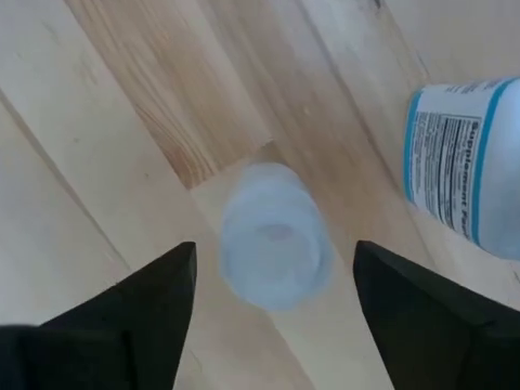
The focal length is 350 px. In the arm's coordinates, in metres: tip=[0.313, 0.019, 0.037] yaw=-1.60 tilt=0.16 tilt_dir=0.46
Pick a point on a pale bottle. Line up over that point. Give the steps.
Pale bottle: at (274, 236)
Spot straight below the gripper: (279, 258)
Error right in the image ~ -0.002 m
Error up in the image ~ 0.008 m
Image right, in the arm's axes = (cos(yaw), sin(yaw)) = (cos(-1.60), sin(-1.60)) = (-0.029, -1.000)
Image up, in the arm's axes = (-sin(yaw), cos(yaw)) = (1.000, -0.029)
Move = error right * image right + error up * image up = -0.002 * (-0.029, -1.000) + 0.008 * (1.000, -0.029) = (0.008, 0.002) m
New position = tip + move = (0.313, 0.019) + (0.008, 0.002) = (0.321, 0.021) m
Distance to move = sqrt(0.008**2 + 0.002**2) = 0.008 m
Already lined up (within 0.02 m)? 0.008 < 0.02, so yes
